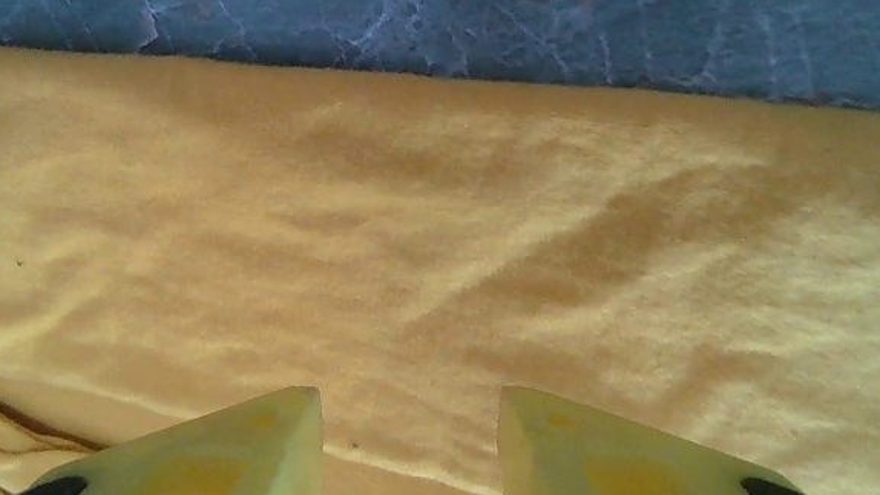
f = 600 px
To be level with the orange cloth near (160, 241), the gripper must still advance 0.05 metres.
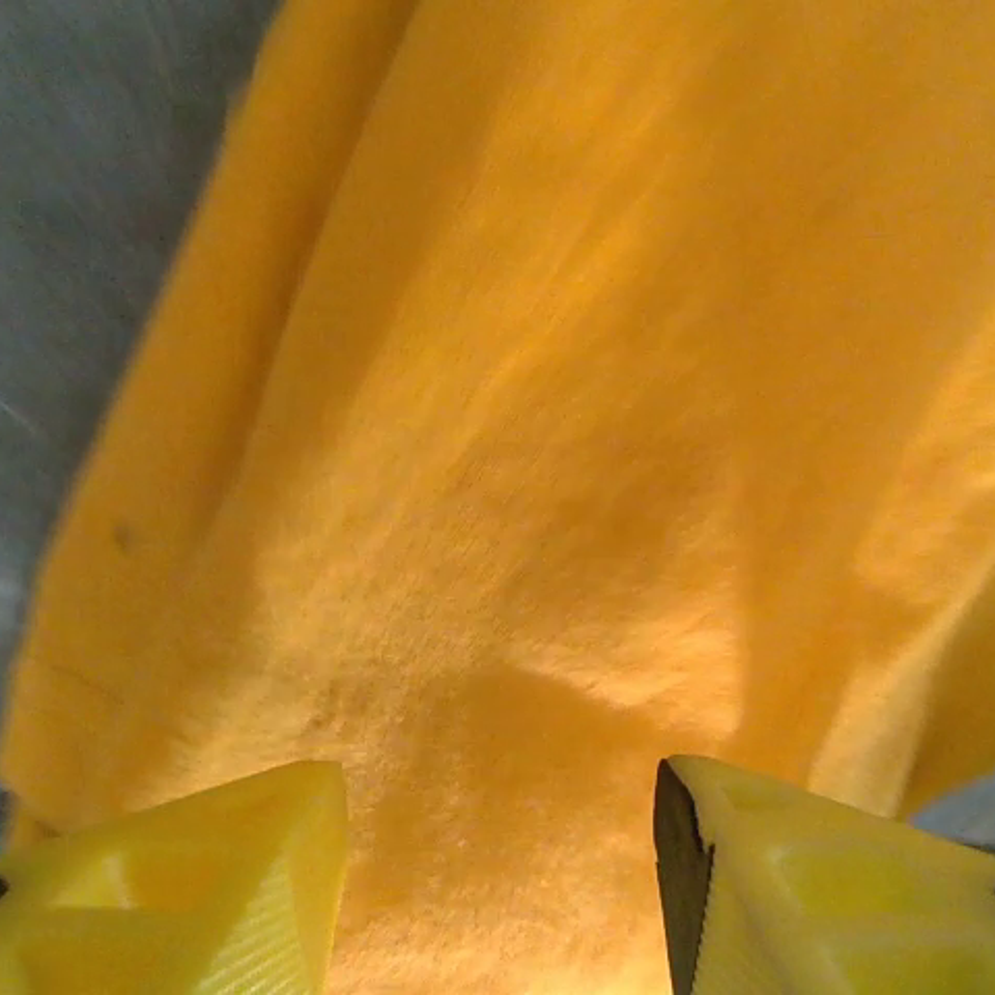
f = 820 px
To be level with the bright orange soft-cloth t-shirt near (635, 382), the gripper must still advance 0.06 metres.
